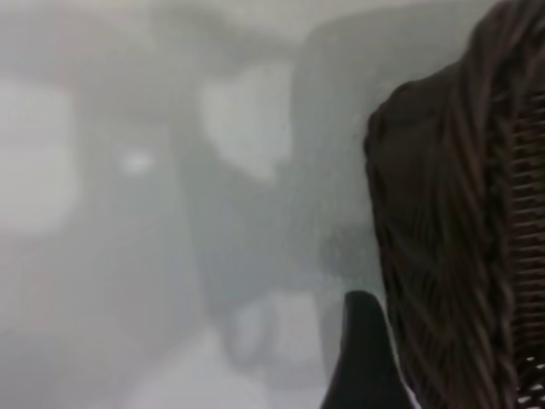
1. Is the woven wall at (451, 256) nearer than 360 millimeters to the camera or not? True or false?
true
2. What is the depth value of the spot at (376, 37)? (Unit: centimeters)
I'd say 23.2 centimeters.
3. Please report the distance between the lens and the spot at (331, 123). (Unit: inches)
Estimated at 9.1 inches.
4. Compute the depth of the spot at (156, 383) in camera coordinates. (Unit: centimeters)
Around 22.5 centimeters.
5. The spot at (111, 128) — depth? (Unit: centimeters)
About 20.4 centimeters from the camera.
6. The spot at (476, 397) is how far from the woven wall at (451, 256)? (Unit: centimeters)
About 4.1 centimeters, straight-line.
